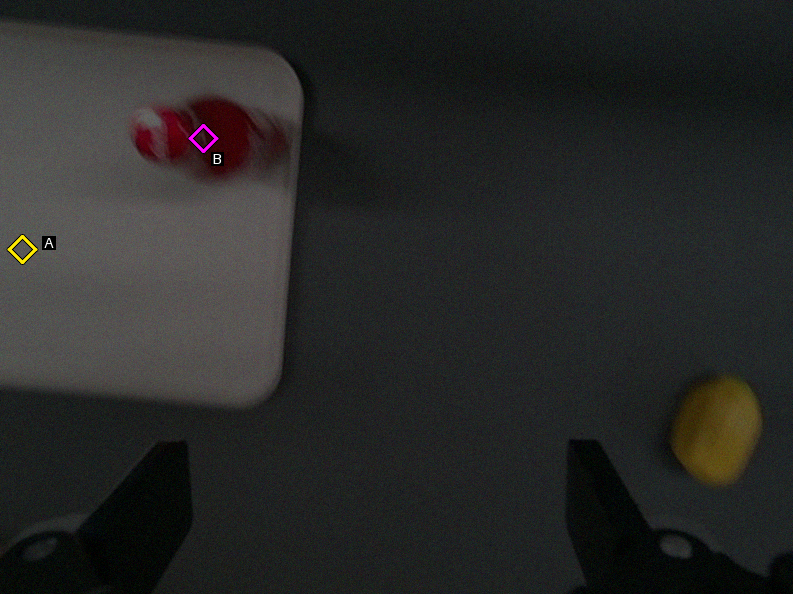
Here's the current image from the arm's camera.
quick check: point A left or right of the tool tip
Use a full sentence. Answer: Relative to the end effector, point A falls on the left.
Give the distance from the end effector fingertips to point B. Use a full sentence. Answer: Right now, point B is 23 centimetres from the gripper tips.
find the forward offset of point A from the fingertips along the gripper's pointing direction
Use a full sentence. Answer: Only counting the approach direction, point A is forward of the fingertip plane by 33 centimetres.
